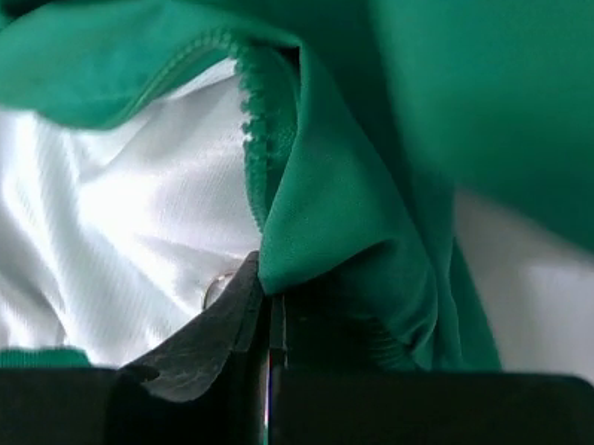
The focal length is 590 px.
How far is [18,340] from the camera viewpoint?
26.2 centimetres

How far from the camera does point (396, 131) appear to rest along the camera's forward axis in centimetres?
15.3

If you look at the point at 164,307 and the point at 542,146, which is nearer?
the point at 542,146

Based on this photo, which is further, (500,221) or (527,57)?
(500,221)

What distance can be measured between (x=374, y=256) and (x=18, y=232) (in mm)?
178

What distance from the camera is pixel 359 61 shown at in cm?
15.0

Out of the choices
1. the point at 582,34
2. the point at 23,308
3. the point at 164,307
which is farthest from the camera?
the point at 23,308

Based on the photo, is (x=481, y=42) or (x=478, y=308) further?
(x=478, y=308)

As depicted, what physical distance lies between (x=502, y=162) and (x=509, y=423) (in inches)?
4.90

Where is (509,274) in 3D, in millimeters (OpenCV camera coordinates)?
(59, 14, 163)

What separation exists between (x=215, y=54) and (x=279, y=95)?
0.078 feet

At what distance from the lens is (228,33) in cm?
14.4

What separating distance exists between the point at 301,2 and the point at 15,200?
0.504 ft

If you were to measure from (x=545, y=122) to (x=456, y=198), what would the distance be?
0.032 meters

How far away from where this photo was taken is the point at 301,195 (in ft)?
0.402

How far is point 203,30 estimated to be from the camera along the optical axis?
0.485 feet

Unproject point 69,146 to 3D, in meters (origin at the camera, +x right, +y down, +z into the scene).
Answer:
(-0.082, -0.027, 0.208)

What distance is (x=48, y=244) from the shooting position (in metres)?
0.225

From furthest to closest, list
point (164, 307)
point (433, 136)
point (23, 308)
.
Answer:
point (23, 308) > point (164, 307) > point (433, 136)

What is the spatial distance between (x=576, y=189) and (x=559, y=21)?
4.3 cm

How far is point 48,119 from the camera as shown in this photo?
0.191 metres

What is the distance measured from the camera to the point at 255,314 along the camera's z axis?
102mm

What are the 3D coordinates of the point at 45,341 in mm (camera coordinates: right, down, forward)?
(-111, 52, 260)
